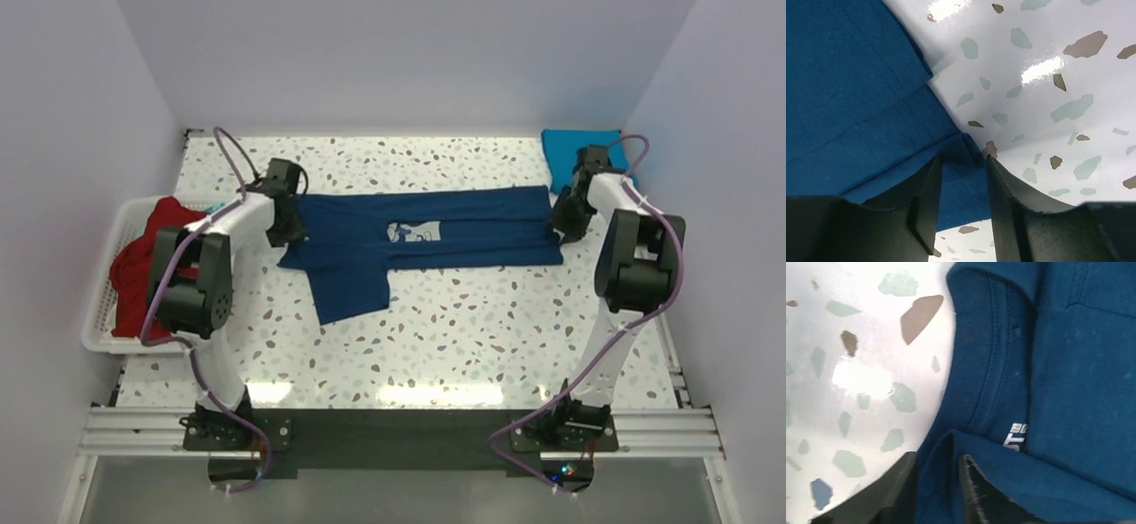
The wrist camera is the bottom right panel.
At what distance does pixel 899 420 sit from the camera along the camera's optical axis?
0.162 m

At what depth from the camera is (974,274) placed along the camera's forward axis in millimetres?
138

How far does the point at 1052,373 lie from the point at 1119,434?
0.053 meters

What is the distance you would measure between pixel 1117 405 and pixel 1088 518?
6.4cm

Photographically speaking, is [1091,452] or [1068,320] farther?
[1091,452]

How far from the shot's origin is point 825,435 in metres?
0.164

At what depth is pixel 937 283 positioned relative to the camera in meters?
0.143

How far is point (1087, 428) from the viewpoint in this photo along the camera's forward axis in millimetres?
162

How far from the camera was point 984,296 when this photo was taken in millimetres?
143

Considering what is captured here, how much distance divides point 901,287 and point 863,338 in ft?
0.100

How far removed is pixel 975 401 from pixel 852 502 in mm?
86

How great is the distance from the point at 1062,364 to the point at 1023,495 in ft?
0.233

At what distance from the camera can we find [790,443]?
0.164 m

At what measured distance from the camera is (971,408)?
15.8 centimetres

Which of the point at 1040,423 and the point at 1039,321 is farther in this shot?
the point at 1040,423

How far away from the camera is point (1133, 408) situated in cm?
16.0

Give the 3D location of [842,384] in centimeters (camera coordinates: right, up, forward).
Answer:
(-6.0, 0.4, 15.5)

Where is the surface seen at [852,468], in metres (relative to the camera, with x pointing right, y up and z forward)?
(-0.061, -0.042, 0.170)

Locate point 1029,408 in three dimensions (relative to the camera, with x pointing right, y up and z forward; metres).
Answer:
(0.035, -0.008, 0.159)

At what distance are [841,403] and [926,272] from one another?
3.06 inches

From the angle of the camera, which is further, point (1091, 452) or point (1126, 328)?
point (1091, 452)
